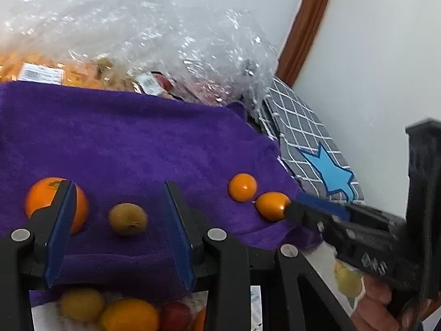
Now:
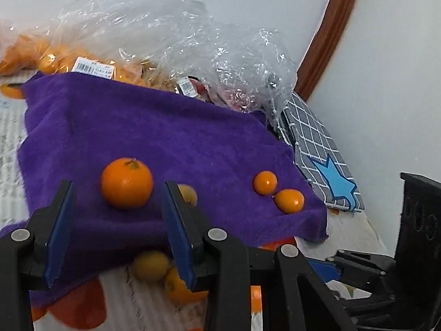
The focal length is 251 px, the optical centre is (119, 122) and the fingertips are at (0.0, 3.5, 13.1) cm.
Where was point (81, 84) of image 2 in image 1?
[21, 93]
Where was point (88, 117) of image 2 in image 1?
[27, 128]
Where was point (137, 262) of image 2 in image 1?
[66, 301]
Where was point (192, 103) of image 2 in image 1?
[152, 102]
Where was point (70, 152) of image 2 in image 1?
out of view
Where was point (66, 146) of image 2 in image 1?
out of view
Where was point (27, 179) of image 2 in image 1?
out of view
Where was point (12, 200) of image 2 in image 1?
out of view
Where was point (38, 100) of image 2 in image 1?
out of view
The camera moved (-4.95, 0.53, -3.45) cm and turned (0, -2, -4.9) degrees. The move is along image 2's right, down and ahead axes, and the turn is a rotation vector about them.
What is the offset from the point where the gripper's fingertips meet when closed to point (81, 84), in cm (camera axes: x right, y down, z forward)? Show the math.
Same point in image 1: (21, 93)
Lens distortion: too large to triangulate
Estimated depth ≈ 29.7 cm
Right of the camera = (x - centre x) * depth / focal length = (81 - 119) * 29.7 / 251 = -4.5 cm
Down from the camera = (y - centre y) * depth / focal length = (84 - 122) * 29.7 / 251 = -4.5 cm
Offset = (right, down, depth) - fingertips = (-4.5, -4.5, 29.7) - (0.0, 3.5, 13.1) = (-4.5, -8.0, 16.6) cm
Is that point where the fingertips would close? no
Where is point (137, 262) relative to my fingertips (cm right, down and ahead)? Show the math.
Same point in image 1: (66, 301)
Lens distortion: too large to triangulate
Estimated depth ≈ 15.5 cm
Right of the camera ≈ 1.3 cm
Down from the camera ≈ 9.8 cm
Offset = (right, down, depth) - fingertips = (1.3, 9.8, 15.5) - (0.0, 3.5, 13.1) = (1.3, 6.3, 2.4) cm
Is that point where the fingertips would close? no
